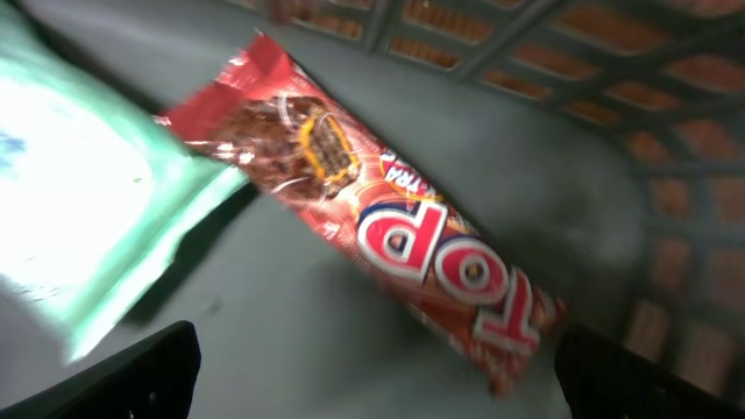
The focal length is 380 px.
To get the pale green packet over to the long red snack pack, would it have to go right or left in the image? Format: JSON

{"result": "right"}

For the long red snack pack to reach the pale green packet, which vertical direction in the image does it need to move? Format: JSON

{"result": "down"}

